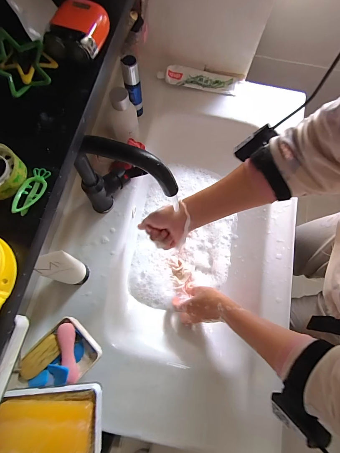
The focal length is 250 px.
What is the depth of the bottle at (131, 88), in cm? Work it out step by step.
Endpoints: (129, 54), (138, 116)
Physical span ≈ 13.6 cm
Span in the image = √((138 − 129)² + (116 − 54)²) = 63 px
Distance from the camera = focal length × physical span ÷ span in the image = 250 × 13.6 ÷ 63 = 54.0 cm
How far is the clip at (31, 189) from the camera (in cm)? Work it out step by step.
Endpoints: (46, 169), (12, 213)
Physical span ≈ 4.6 cm
Span in the image = √((46 − 12)² + (213 − 169)²) = 56 px
Distance from the camera = focal length × physical span ÷ span in the image = 250 × 4.6 ÷ 56 = 20.5 cm
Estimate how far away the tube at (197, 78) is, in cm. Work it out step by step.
Endpoints: (158, 71), (235, 87)
Physical span ≈ 19.9 cm
Span in the image = √((235 − 158)² + (87 − 71)²) = 79 px
Distance from the camera = focal length × physical span ÷ span in the image = 250 × 19.9 ÷ 79 = 63.0 cm
